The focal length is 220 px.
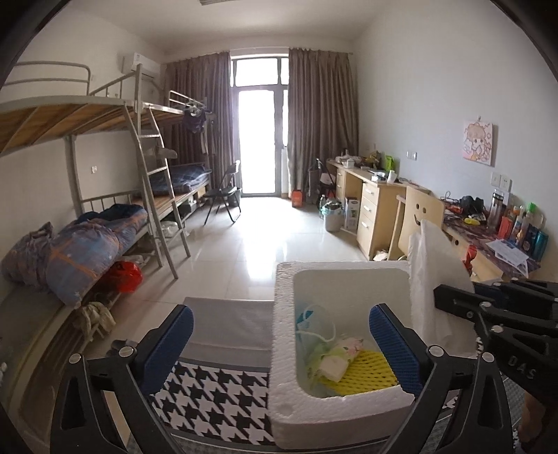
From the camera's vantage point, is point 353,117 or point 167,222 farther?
point 353,117

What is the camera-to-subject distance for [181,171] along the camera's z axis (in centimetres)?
297.2

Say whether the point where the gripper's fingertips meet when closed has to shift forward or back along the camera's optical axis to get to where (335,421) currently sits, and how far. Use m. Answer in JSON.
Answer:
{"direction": "back", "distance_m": 0.039}

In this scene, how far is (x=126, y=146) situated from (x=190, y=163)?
123.1 cm

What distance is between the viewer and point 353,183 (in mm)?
2347

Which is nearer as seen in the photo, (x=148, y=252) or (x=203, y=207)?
(x=148, y=252)

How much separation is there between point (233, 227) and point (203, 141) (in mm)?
1442

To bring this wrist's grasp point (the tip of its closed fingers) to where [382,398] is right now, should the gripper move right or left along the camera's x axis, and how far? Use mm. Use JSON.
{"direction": "right", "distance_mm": 65}

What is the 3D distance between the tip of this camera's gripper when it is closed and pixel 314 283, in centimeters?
11.4

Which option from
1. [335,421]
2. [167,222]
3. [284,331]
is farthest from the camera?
[167,222]

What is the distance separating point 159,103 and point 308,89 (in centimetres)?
257.6

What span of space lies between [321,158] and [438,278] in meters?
3.571

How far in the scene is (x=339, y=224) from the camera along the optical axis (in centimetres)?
249.7

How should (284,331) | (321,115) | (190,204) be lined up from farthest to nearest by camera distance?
(321,115) → (190,204) → (284,331)

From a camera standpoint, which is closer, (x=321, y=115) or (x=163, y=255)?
(x=163, y=255)

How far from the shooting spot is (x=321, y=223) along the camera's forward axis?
2.731 m

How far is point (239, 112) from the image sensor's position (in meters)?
3.105

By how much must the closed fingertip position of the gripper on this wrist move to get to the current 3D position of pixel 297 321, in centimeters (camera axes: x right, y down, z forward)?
(2.0, 5.5, 10.5)

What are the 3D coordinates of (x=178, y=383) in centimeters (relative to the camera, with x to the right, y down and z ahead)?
(-15.1, 20.6, 24.1)

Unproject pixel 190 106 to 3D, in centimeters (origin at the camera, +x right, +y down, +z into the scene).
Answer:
(-112.9, -171.5, 213.4)

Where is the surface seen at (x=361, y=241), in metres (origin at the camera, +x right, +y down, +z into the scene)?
(0.804, -0.013, 2.047)

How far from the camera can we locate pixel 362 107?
2.779 meters

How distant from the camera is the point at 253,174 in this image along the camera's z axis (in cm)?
362.9

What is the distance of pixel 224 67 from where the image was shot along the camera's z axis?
258.0 centimetres

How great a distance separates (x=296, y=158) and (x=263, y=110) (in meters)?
1.034

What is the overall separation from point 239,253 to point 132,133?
1.458m

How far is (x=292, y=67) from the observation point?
2640mm
